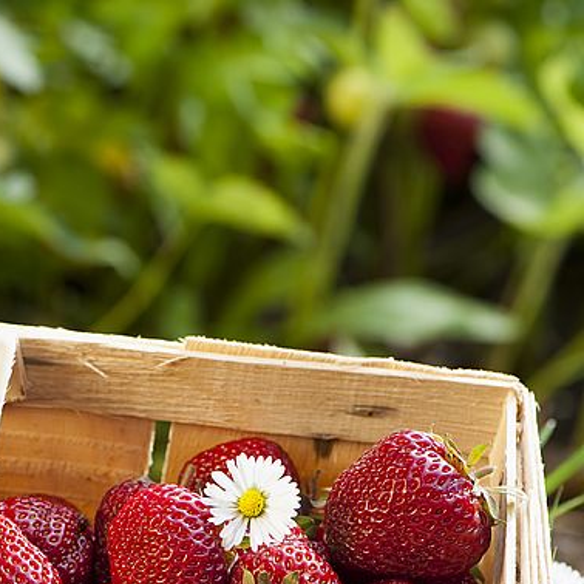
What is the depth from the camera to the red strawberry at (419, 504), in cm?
110.7
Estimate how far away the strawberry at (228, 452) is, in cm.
115.7
